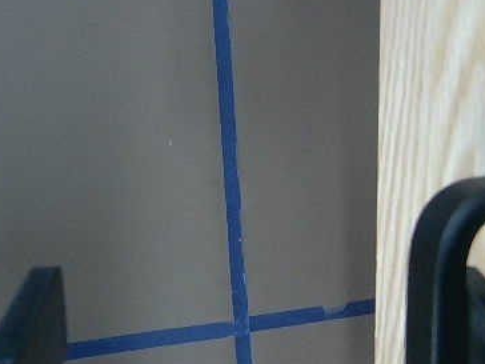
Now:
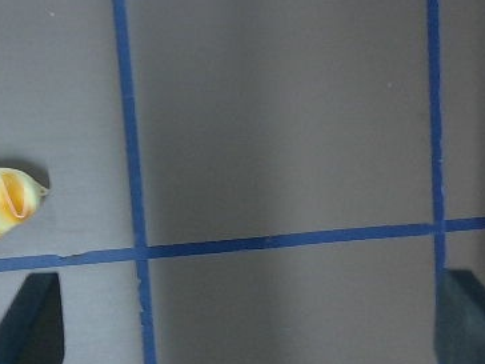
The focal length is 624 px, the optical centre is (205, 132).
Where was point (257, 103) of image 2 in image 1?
out of view
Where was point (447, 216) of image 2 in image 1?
[251, 311]
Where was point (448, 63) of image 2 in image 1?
[244, 114]
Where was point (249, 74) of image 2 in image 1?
out of view
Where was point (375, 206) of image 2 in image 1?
[157, 302]
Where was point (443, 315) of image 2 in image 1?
on the gripper
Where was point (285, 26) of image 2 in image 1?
[25, 68]
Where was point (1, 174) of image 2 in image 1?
out of view
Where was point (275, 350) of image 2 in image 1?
out of view
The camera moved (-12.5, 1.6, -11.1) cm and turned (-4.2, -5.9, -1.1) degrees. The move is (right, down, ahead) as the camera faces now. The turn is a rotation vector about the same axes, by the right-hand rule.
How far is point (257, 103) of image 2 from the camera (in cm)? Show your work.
Match in image 1: out of view, so can't triangulate
Depth ≈ 47.3 cm
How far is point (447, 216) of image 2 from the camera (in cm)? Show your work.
Match in image 1: (251, 311)
Lens distortion: small
Without the rotation = (251, 311) rotated by (4.2, 5.9, 1.1) degrees = (312, 266)
Shift in x = 312 - 447 = -135 px
Pixels from centre = 312 - 205 = 107 px
Depth = (focal length * move right - pixels from centre * move ahead) / shift = (624 * (-12.5) - 107 * (-11.1)) / (-135) = (-7800 - (-1187.7)) / (-135) = -6612.3 / (-135) = 49.0 cm
